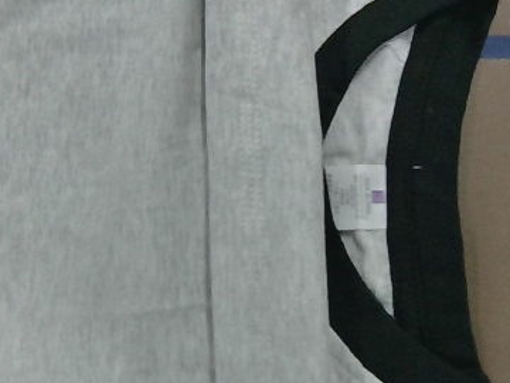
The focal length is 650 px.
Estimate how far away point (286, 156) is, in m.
0.247
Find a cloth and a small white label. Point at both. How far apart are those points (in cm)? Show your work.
Cloth: at (125, 47), depth ≈ 26.7 cm
Small white label: at (357, 190), depth ≈ 25.5 cm
Difference in the image plane ≈ 11.0 cm
Depth difference = 26.7 − 25.5 = 1.2 cm
Distance = √(difference in the image plane² + depth difference²) = √(11.0² + 1.2²) = 11.1 cm
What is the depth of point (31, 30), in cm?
27.0
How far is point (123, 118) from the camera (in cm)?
25.9
